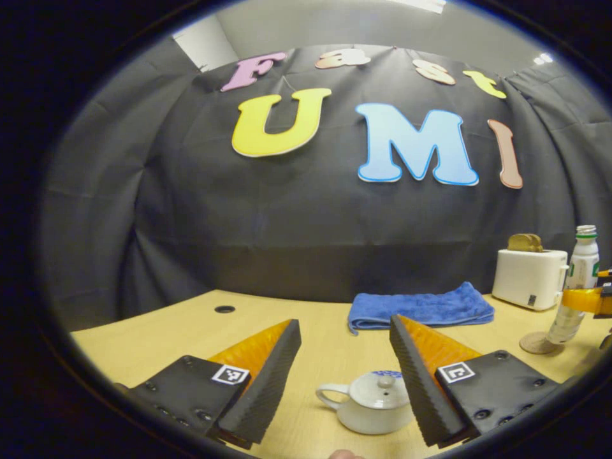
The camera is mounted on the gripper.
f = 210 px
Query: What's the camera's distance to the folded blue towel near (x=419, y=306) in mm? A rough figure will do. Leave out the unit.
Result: 406
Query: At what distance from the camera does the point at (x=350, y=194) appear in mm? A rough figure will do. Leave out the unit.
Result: 538
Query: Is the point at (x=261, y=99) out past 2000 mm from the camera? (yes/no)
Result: No
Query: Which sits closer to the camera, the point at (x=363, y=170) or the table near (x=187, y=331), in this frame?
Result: table near (x=187, y=331)
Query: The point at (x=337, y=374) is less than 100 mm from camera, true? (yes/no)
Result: No
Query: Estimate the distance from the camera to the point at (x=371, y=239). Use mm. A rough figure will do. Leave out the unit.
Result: 524
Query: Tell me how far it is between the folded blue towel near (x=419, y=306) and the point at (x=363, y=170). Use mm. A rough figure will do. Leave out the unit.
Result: 437
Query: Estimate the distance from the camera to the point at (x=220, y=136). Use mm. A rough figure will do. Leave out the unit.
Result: 621
